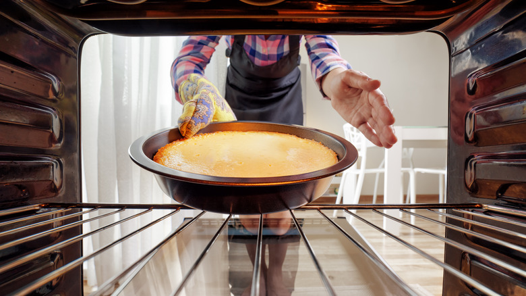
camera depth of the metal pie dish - 0.372 metres
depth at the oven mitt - 0.631 metres
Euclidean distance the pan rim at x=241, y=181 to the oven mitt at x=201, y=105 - 0.300 metres
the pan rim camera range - 0.368 metres
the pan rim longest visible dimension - 0.255 metres
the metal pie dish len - 0.249 metres
